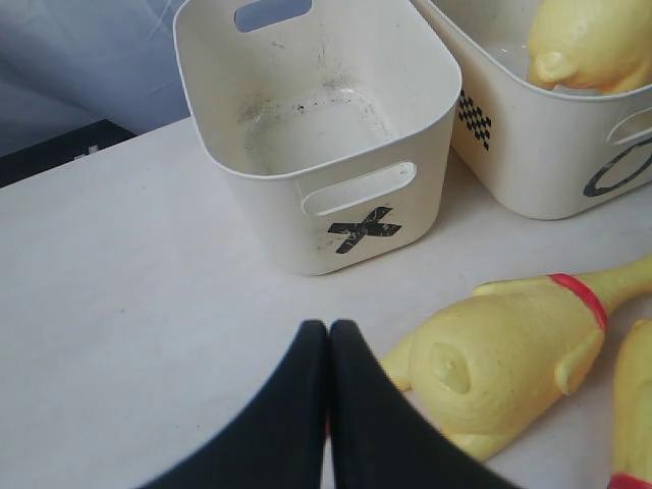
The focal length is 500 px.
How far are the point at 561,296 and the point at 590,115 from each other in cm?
11.5

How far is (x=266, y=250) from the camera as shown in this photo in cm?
41.0

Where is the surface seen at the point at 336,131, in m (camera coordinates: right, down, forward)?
(0.012, -0.094, 0.516)

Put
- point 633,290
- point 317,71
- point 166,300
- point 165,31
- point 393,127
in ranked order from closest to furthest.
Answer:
point 633,290, point 166,300, point 393,127, point 317,71, point 165,31

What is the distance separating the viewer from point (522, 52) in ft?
1.79

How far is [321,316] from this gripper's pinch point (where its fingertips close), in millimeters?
281

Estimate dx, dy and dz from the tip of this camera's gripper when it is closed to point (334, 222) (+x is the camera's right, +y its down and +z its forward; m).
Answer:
(0.005, -0.032, 0.233)

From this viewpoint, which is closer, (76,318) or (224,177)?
(224,177)

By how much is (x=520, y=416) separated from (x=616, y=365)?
74 millimetres

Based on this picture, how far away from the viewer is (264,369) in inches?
14.89

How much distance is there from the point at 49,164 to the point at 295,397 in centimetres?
85.7

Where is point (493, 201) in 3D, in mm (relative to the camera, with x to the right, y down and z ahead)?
(148, -19, 440)

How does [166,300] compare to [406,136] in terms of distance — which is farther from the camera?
[166,300]

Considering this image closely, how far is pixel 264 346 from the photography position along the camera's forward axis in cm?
38.9

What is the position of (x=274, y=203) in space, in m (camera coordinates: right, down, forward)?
(-0.032, -0.013, 0.323)

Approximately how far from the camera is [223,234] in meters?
0.46

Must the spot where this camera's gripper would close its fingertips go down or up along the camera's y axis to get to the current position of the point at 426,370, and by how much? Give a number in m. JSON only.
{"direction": "down", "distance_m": 0.056}

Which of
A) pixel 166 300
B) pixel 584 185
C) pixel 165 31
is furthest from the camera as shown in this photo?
pixel 165 31

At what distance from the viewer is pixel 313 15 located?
483mm

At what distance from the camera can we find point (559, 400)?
33.7cm

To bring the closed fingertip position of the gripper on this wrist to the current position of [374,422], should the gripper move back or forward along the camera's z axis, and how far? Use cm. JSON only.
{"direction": "back", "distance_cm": 4.5}

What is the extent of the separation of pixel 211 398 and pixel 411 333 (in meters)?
0.15

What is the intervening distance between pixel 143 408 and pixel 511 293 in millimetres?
275

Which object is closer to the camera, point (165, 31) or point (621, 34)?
point (621, 34)

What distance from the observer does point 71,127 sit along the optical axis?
82.8 centimetres

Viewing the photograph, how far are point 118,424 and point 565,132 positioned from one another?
14.66 inches

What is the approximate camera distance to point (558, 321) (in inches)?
12.22
